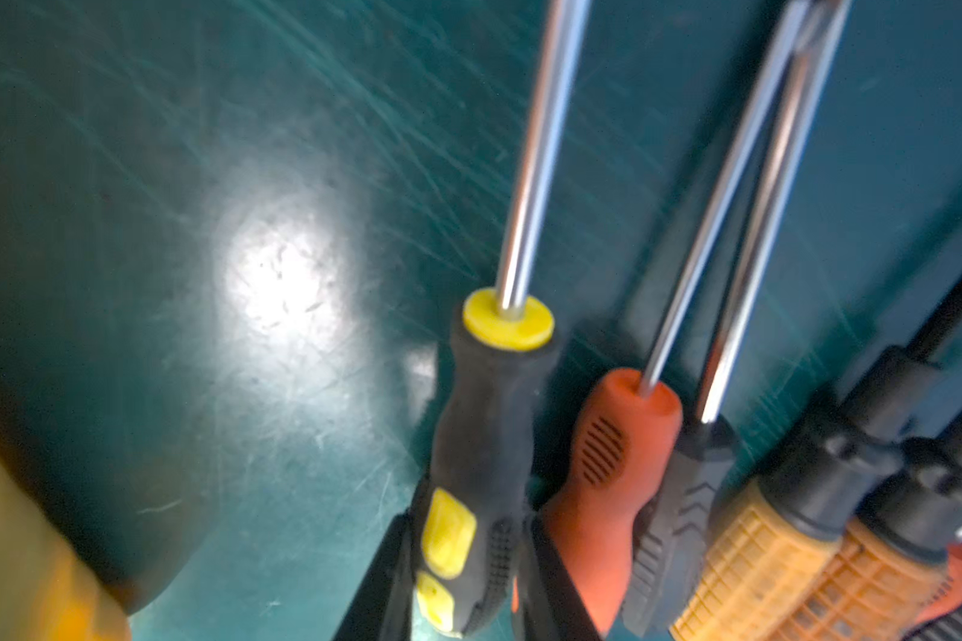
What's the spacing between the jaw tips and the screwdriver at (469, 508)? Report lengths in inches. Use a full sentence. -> From the end effector fingertips to the screwdriver at (469, 508) it is 1.2 in.
